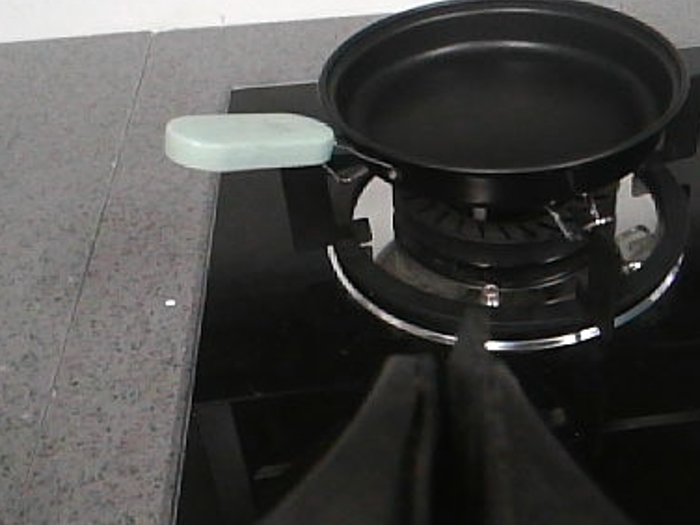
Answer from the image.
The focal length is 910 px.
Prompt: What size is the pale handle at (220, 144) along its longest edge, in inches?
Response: Along its longest axis, the pale handle at (220, 144) measures 2.4 inches.

